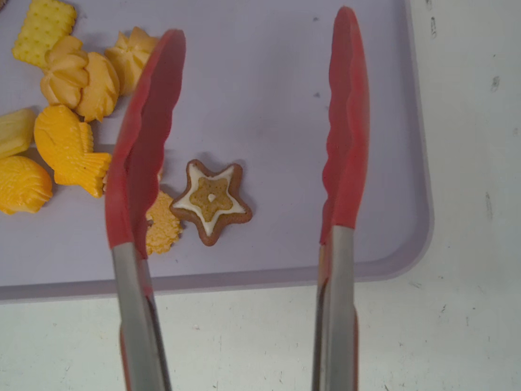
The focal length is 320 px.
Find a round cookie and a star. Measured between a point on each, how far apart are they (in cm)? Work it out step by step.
Round cookie: at (166, 227), depth ≈ 21.1 cm
Star: at (211, 202), depth ≈ 20.7 cm
Gap in the image plane ≈ 3.4 cm
Depth gap = 21.1 − 20.7 = 0.4 cm
Straight-line distance = √(gap in the image plane² + depth gap²) = √(3.4² + 0.4²) = 3.4 cm
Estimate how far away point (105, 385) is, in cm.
21.1
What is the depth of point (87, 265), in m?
0.220
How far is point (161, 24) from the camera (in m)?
0.235
